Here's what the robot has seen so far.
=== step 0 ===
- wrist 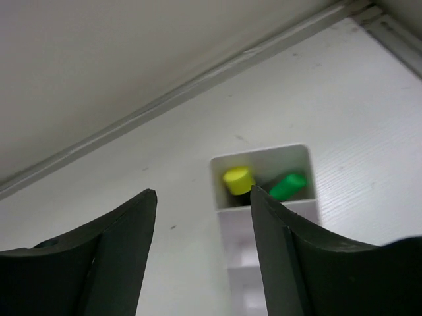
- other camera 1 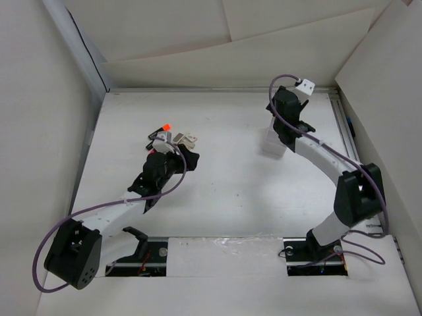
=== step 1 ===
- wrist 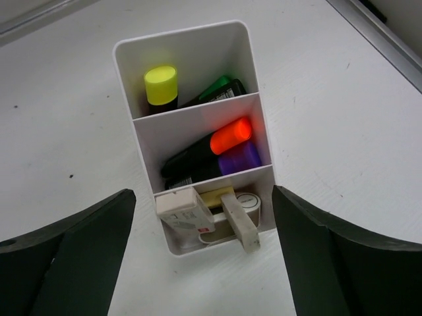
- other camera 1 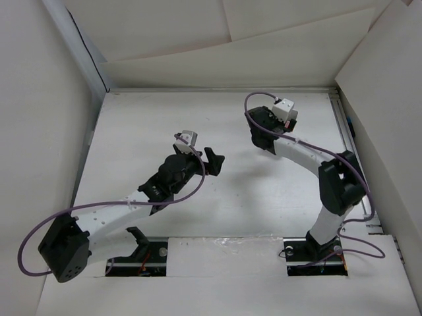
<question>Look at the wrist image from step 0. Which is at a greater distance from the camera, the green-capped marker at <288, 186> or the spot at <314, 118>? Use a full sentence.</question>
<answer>Of the two, the green-capped marker at <288, 186> and the spot at <314, 118>, the farther is the spot at <314, 118>.</answer>
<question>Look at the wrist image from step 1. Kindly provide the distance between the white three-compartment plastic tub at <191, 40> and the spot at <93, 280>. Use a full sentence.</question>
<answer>As the crow flies, the white three-compartment plastic tub at <191, 40> to the spot at <93, 280> is 162 mm.</answer>
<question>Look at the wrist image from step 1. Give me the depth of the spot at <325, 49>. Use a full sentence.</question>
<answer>In camera coordinates, the spot at <325, 49> has a depth of 341 mm.</answer>
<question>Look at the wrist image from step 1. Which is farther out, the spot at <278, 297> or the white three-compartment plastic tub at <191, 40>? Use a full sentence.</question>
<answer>Between the spot at <278, 297> and the white three-compartment plastic tub at <191, 40>, the more distant from the lens is the spot at <278, 297>.</answer>
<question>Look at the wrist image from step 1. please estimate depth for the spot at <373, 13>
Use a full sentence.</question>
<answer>Along the camera's viewing axis, the spot at <373, 13> is 382 mm out.</answer>
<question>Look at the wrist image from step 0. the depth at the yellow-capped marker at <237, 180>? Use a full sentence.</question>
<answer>The yellow-capped marker at <237, 180> is at a depth of 266 mm.</answer>
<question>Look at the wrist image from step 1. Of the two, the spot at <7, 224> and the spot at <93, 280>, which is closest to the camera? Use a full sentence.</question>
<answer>Out of the spot at <7, 224> and the spot at <93, 280>, closest to the camera is the spot at <93, 280>.</answer>
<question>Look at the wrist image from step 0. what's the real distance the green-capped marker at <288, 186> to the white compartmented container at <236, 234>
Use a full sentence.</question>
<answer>The distance of the green-capped marker at <288, 186> from the white compartmented container at <236, 234> is about 86 mm.</answer>
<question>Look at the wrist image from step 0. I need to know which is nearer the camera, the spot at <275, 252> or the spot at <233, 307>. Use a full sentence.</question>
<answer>Between the spot at <233, 307> and the spot at <275, 252>, the nearer to the camera turns out to be the spot at <275, 252>.</answer>
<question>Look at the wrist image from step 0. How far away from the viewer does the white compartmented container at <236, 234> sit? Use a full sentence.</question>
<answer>The depth of the white compartmented container at <236, 234> is 304 mm.</answer>
